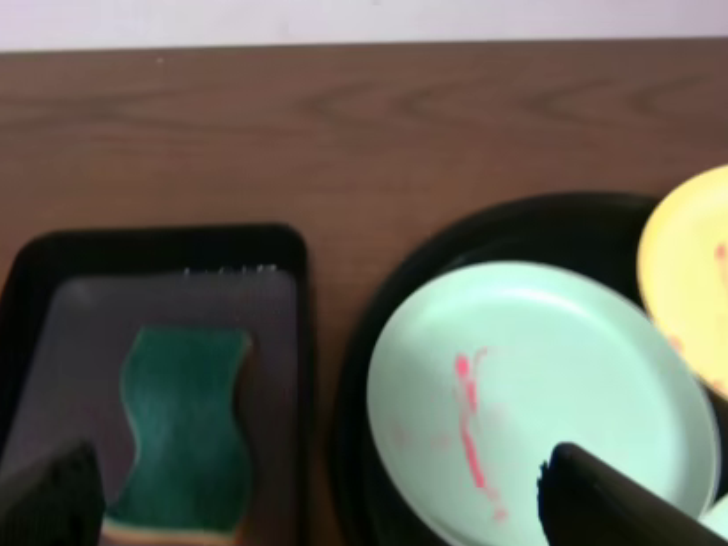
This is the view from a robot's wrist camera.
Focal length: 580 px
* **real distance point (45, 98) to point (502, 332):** 458 mm
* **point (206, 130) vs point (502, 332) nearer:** Point (502, 332)
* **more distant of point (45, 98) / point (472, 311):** Point (45, 98)
